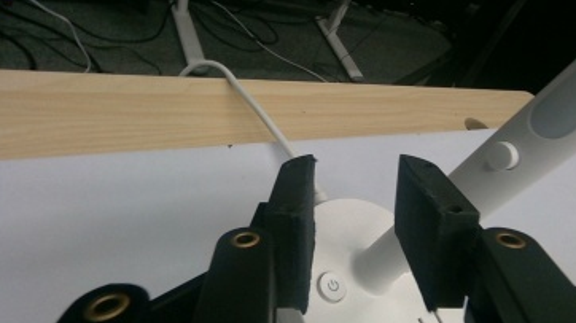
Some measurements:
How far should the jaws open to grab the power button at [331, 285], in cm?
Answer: 1.6cm.
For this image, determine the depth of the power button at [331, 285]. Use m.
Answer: 0.181m.
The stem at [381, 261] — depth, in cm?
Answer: 17.4cm.
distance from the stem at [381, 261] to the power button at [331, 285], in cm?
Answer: 3.0cm.
